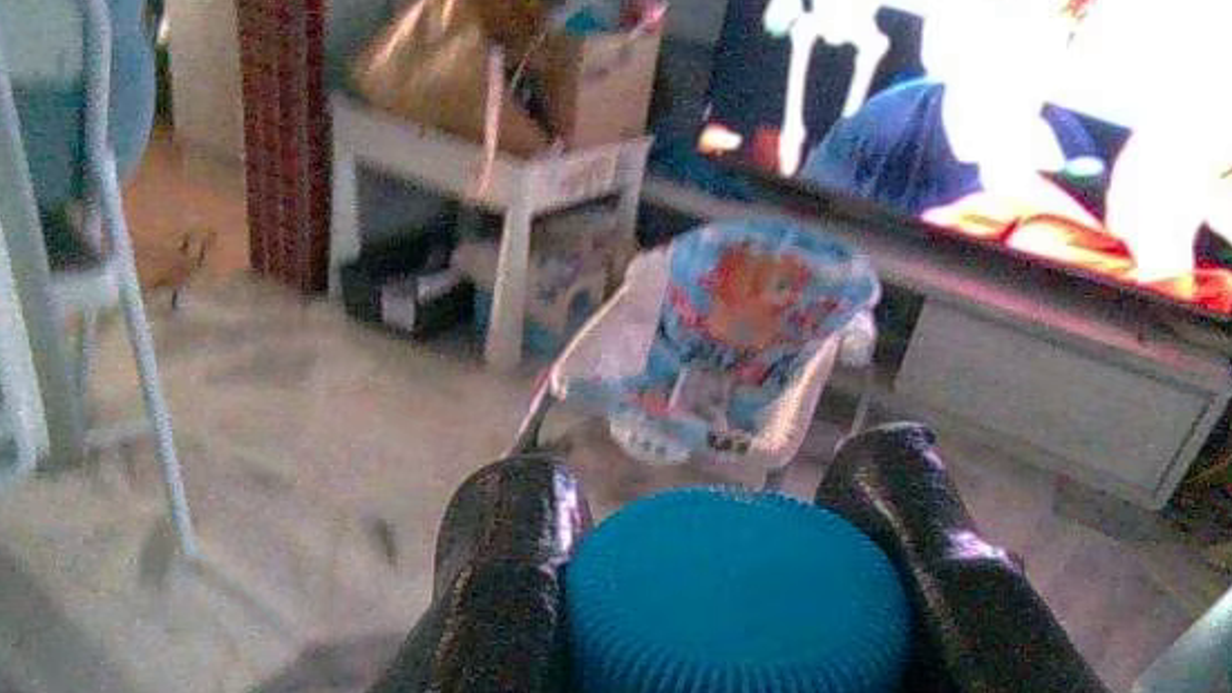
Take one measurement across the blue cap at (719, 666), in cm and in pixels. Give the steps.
Real size ~ 2.7 cm
Opposite edges: (573, 666), (902, 666)
Size in the image = 902 - 573 = 329 px
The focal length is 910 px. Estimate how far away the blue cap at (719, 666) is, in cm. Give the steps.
Distance = focal length * real size / size in the image = 910 * 2.7 / 329 = 7.5 cm
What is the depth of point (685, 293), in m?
1.52
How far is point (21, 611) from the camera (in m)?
1.02
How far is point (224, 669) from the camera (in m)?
1.01
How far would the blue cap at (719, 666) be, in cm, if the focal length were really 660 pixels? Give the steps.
Distance = focal length * real size / size in the image = 660 * 2.7 / 329 = 5.4 cm
